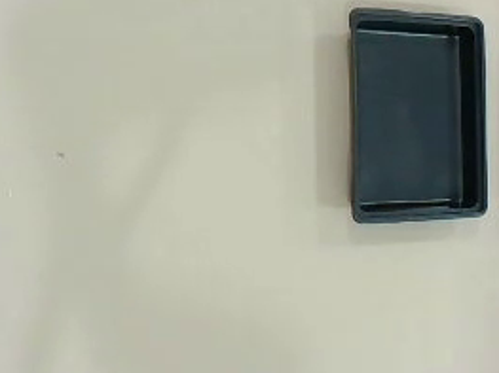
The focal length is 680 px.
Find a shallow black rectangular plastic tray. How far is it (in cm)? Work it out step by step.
Location: (418, 63)
Edges: (352, 116), (485, 115)
Size in the image = √((485 − 352)² + (116 − 115)²) = 133 px
Real size ≈ 12.9 cm
Distance from the camera = focal length × real size / size in the image = 680 × 12.9 / 133 = 66.0 cm
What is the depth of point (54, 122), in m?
0.539
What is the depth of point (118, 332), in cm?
56.8
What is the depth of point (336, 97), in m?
0.613
